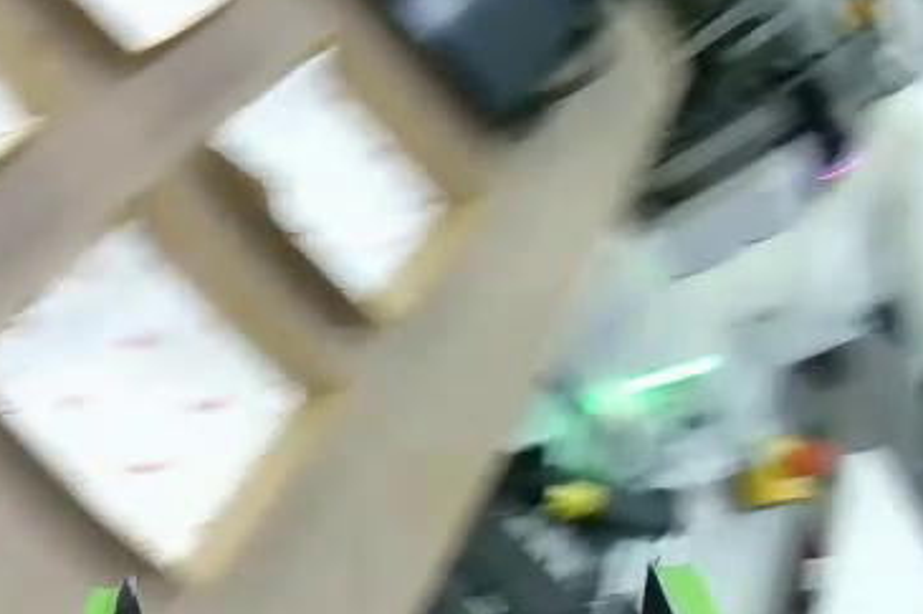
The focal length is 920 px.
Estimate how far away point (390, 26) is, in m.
0.63
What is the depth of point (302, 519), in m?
0.45
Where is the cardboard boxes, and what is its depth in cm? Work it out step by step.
Location: (137, 395)
Endpoints: (59, 277), (271, 501)
Size in pixels = √((271 - 59)² + (501 - 277)²) = 308 px
Physical size ≈ 14.6 cm
Distance = focal length · physical size / size in pixels = 920 · 14.6 / 308 = 43.6 cm
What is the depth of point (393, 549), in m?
0.47
